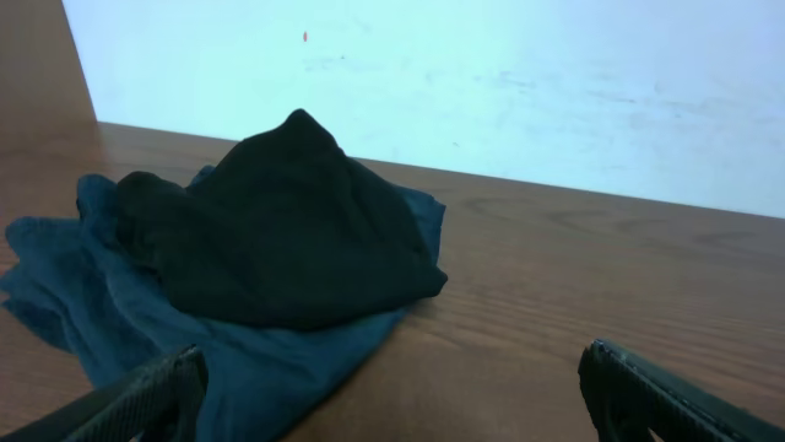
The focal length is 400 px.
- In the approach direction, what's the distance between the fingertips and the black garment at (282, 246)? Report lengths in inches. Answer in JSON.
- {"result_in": 6.3}
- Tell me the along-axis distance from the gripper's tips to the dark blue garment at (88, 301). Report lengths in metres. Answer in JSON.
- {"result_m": 0.128}
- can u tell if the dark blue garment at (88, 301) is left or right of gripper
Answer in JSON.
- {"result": "left"}
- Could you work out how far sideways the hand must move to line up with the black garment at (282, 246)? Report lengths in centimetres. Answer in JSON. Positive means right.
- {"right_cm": -7.5}
